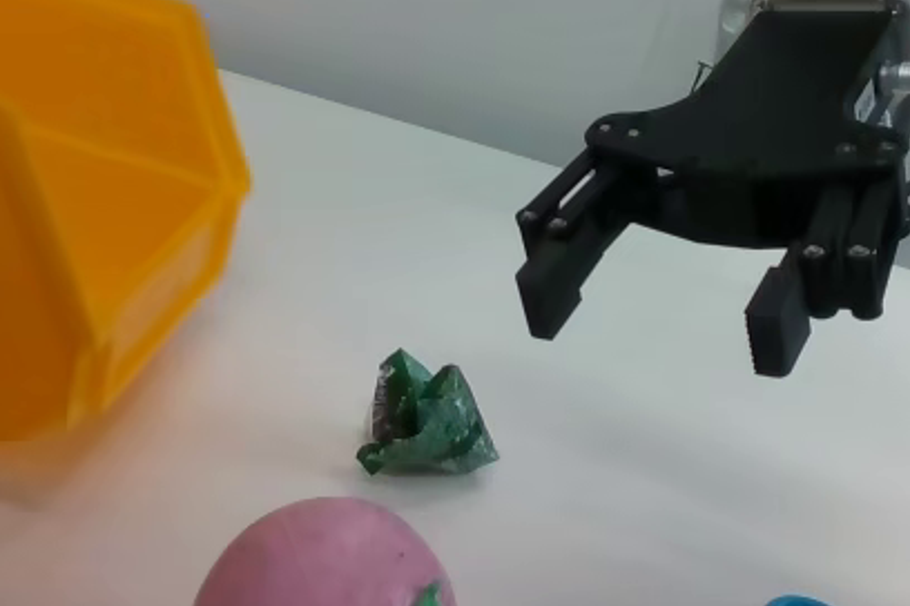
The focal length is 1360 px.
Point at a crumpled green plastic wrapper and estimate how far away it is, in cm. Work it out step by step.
Location: (431, 422)
Edge pixels: (428, 373), (428, 473)
Size in the image = 473 - 373 = 100 px
True size ≈ 3.3 cm
Distance = focal length · true size / size in the image = 1360 · 3.3 / 100 = 44.9 cm
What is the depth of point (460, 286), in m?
0.612
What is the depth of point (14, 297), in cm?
37.4
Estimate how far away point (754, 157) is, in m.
0.378
